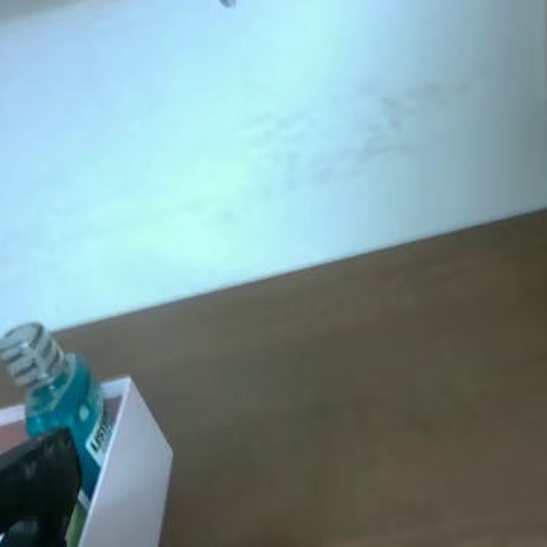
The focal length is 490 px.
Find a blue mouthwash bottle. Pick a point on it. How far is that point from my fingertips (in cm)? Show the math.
Where the fingertips would meet: pixel (313, 452), depth ≈ 9.5 cm
Blue mouthwash bottle: pixel (50, 373), depth ≈ 31.8 cm
Forward = object depth - fingertip depth = 31.8 - 9.5 = 22.3 cm
Right of the fingertips ≈ -17.1 cm
Down from the fingertips ≈ 3.1 cm
Total distance = sqrt(forward^2 + right^2 + down^2) = sqrt(22.3^2 + (-17.1)^2 + 3.1^2) = 28.3 cm
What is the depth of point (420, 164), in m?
0.613
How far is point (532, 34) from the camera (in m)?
0.546
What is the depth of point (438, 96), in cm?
57.3
